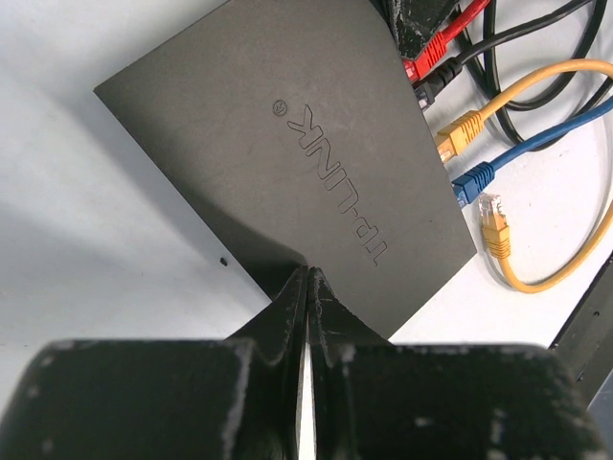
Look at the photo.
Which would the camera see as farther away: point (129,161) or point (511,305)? It's point (511,305).
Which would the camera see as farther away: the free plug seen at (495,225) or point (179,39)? It's the free plug seen at (495,225).
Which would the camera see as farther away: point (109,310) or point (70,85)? It's point (109,310).
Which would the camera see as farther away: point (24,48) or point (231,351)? It's point (24,48).
